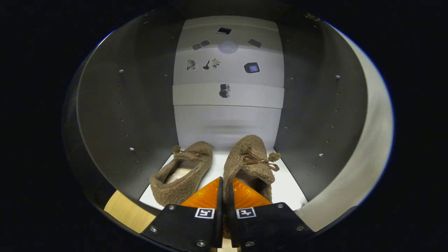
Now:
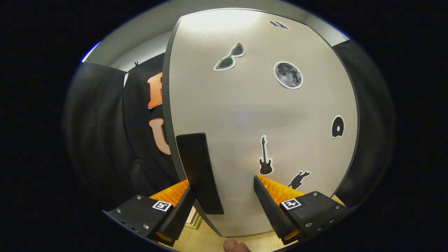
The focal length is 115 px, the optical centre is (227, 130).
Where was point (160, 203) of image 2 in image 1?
on the gripper
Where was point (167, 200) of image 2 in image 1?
on the gripper
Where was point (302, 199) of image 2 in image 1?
on the gripper
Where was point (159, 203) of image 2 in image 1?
on the gripper
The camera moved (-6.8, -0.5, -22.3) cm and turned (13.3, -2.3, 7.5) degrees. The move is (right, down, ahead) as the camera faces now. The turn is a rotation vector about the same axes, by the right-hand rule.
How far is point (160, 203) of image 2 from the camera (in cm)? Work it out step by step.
Match in image 1: it moves with the camera, so can't triangulate
Estimated depth ≈ 6.5 cm
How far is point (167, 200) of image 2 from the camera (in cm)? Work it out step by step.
Match in image 1: it moves with the camera, so can't triangulate
Estimated depth ≈ 7.9 cm
